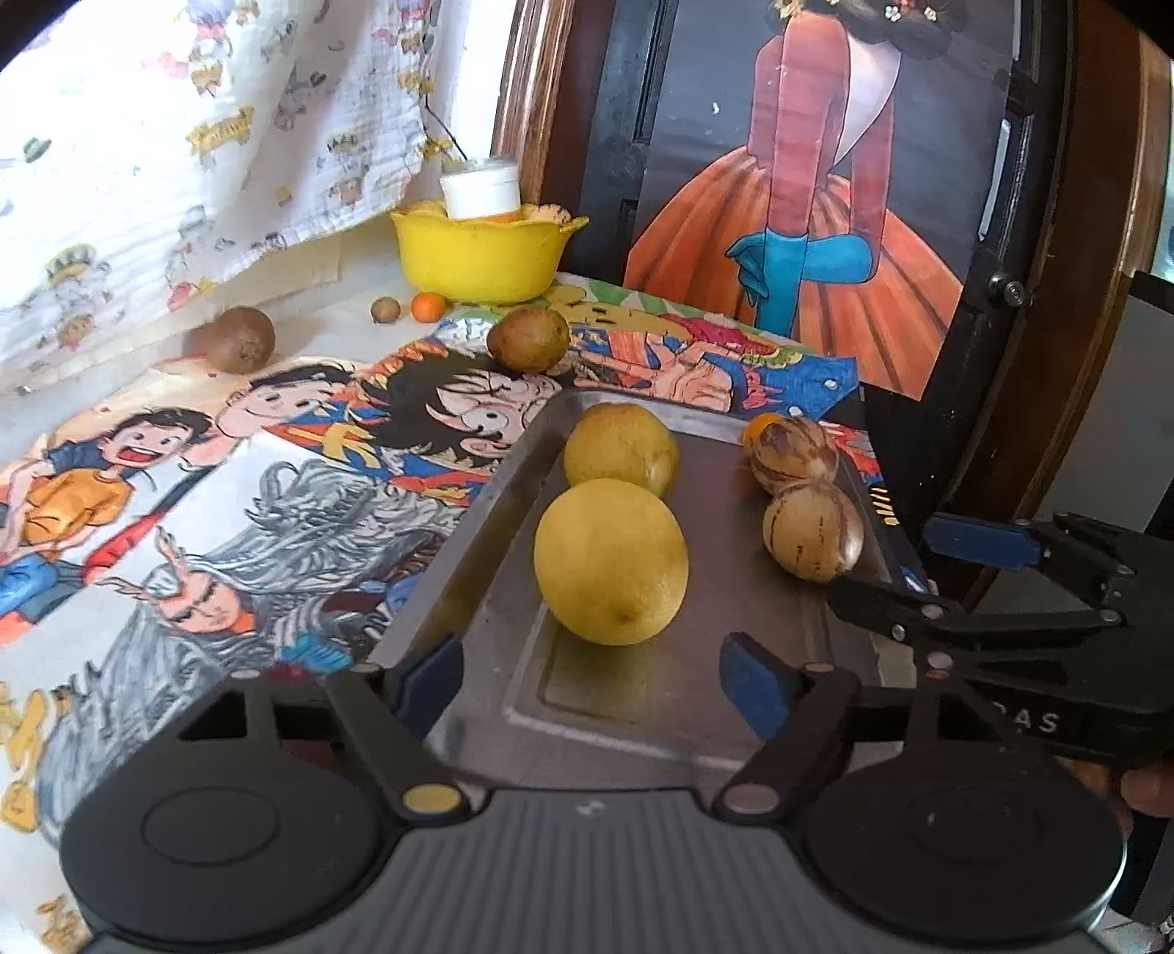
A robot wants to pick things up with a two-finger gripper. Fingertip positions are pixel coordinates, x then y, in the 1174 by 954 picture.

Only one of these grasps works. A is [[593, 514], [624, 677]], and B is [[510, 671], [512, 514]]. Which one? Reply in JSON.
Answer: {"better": "A", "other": "slips"}

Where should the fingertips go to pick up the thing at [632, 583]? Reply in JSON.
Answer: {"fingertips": [[503, 557], [707, 608]]}

